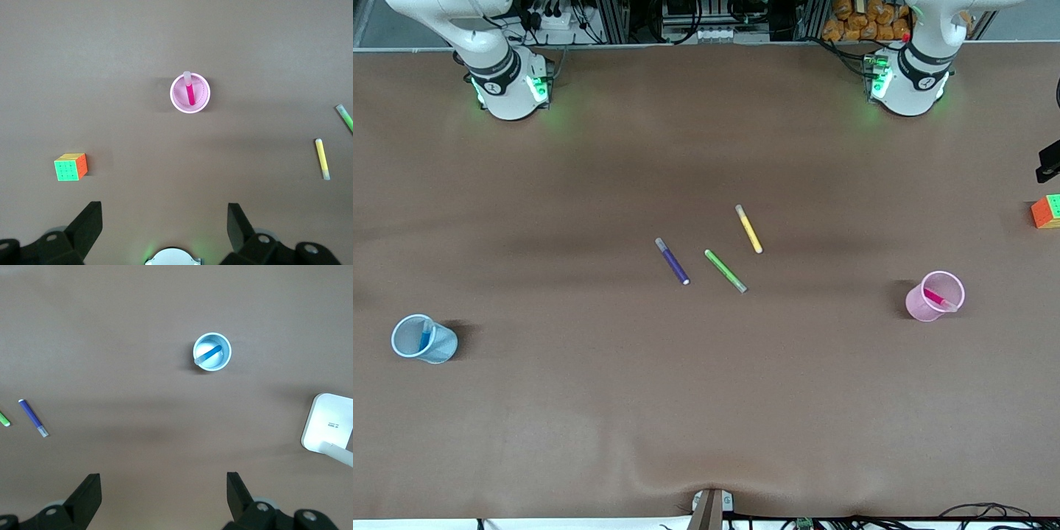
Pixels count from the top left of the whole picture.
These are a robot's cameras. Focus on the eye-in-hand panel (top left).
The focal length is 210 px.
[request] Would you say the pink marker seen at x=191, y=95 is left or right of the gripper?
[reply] My answer: right.
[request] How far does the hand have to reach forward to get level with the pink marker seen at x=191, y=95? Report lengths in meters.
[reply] About 0.368 m along the axis.
